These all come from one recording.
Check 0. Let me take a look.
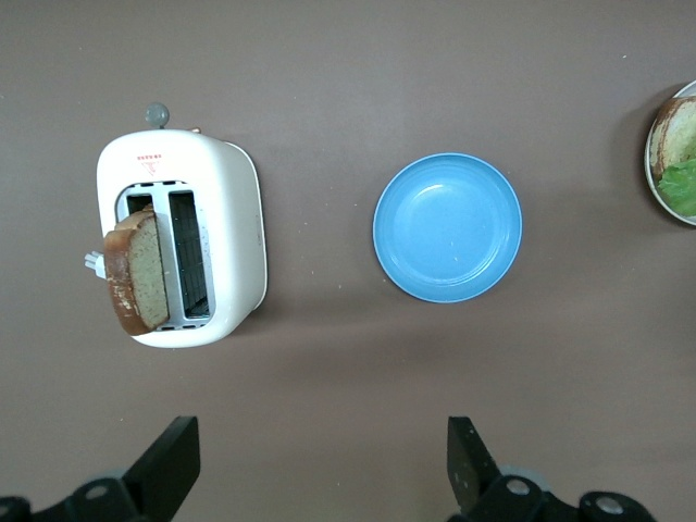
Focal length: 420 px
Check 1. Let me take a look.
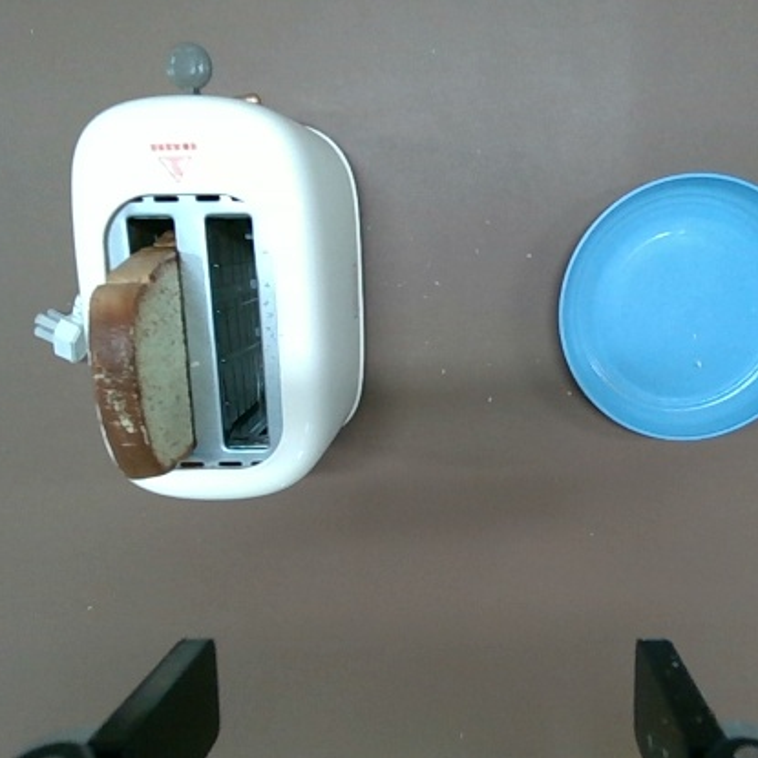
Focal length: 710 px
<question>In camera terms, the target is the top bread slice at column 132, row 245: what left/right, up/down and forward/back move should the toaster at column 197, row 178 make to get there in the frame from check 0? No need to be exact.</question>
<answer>Left 0.04 m, then down 0.07 m, then back 0.05 m.</answer>
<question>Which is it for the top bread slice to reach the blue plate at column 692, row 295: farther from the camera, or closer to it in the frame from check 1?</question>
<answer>Farther.</answer>
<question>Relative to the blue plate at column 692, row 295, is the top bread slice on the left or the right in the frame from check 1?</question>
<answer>Left.</answer>
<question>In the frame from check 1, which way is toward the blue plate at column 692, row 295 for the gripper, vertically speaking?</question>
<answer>Up.</answer>
